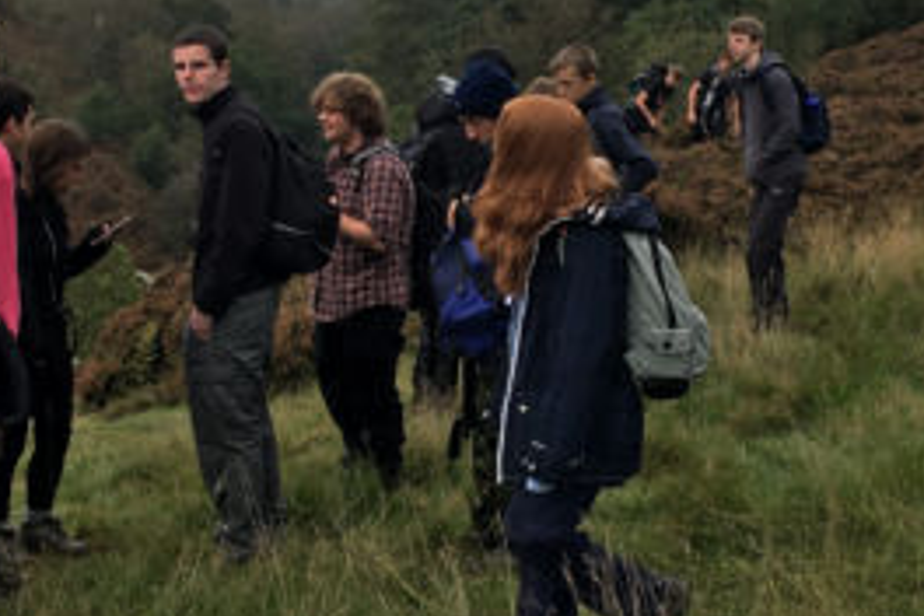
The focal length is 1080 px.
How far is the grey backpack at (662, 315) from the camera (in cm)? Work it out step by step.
Edges: (652, 233), (653, 398)
Physical size ≈ 38.6 cm
Size in pixels = √((653 - 652)² + (398 - 233)²) = 165 px
Depth = focal length × physical size / size in pixels = 1080 × 38.6 / 165 = 252.7 cm
